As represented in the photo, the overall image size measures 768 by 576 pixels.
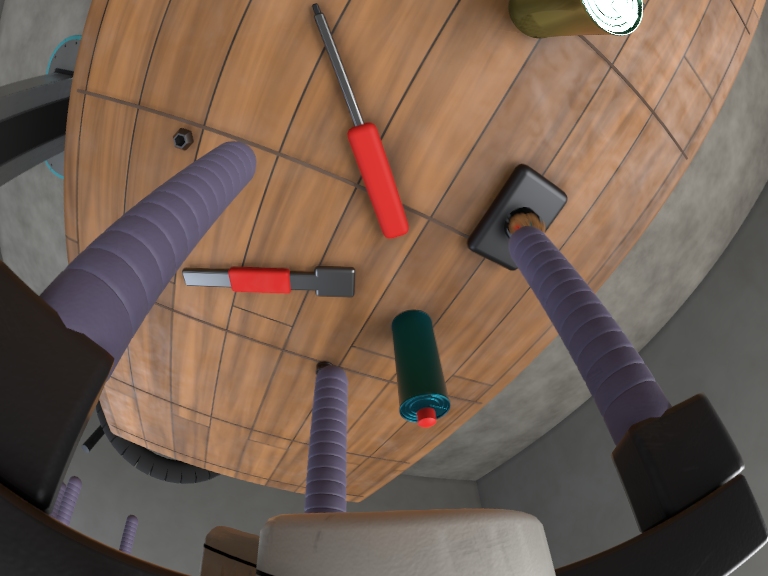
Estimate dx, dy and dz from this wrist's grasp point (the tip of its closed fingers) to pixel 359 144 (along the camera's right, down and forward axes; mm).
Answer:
(-16, -129, 166)

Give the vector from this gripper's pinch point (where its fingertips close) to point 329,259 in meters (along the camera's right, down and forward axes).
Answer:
(-0.058, -0.026, 0.261)

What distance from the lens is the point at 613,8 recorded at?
140 millimetres

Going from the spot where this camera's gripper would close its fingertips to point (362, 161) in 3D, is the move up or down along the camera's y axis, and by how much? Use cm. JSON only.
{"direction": "up", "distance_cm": 11.5}

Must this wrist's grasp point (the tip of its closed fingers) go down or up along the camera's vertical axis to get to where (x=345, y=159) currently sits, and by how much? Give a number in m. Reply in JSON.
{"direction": "up", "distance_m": 0.124}

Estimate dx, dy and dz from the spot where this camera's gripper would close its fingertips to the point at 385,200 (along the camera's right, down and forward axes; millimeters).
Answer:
(9, -82, 202)

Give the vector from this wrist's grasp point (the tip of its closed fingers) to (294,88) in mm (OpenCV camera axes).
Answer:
(-80, -185, 143)

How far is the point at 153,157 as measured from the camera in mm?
306

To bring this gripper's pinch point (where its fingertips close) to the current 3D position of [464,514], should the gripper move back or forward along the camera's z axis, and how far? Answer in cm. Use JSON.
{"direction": "back", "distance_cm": 10.4}

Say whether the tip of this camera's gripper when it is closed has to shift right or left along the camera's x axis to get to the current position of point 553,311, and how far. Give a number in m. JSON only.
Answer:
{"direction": "right", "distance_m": 0.059}

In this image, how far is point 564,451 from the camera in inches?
83.26

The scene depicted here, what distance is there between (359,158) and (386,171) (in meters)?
0.030

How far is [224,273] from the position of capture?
393mm

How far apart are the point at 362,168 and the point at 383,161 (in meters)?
0.022

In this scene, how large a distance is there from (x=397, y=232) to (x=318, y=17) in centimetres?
23.7

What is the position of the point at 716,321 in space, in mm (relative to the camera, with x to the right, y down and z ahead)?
(2005, 202, 1349)

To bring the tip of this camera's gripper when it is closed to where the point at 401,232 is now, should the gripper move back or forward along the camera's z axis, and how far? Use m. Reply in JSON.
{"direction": "forward", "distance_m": 0.225}

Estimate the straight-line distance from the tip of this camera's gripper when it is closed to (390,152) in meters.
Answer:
0.230

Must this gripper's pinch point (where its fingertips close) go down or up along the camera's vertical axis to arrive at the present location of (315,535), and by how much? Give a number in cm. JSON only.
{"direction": "down", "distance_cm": 3.8}

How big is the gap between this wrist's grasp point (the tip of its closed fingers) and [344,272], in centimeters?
26.5
